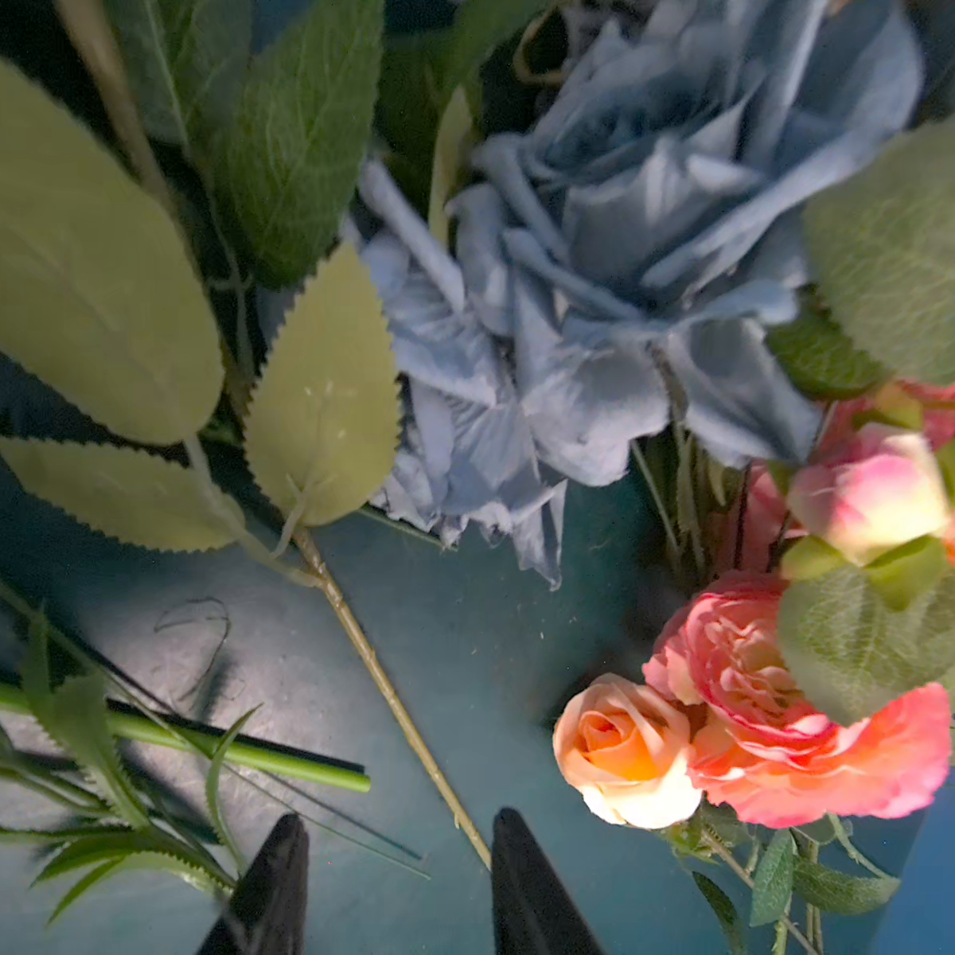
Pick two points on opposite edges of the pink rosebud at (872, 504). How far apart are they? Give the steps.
True span ≈ 2.2 cm
Edges: (844, 442), (892, 548)
Span in the image = √((892 - 844)² + (548 - 442)²) = 116 px
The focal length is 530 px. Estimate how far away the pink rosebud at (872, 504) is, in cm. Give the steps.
Distance from the camera = focal length × true span / span in the image = 530 × 2.2 / 116 = 10.1 cm
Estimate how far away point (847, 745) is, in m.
0.142
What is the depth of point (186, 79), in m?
0.100
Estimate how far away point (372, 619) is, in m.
0.158
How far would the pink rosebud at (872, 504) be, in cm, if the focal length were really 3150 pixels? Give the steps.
Distance from the camera = focal length × true span / span in the image = 3150 × 2.2 / 116 = 59.7 cm
